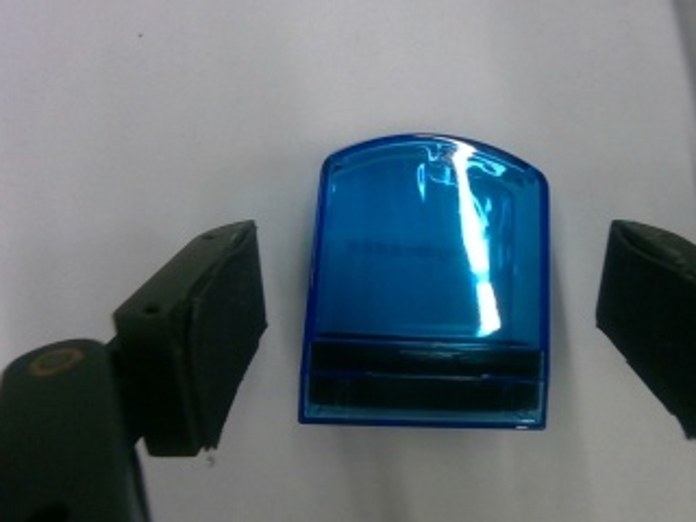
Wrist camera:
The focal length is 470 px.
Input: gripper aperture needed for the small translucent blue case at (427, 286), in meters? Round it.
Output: For the small translucent blue case at (427, 286), the width is 0.05 m.
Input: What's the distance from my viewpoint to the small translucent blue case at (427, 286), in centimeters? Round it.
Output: The range from the camera to the small translucent blue case at (427, 286) is 10 cm.
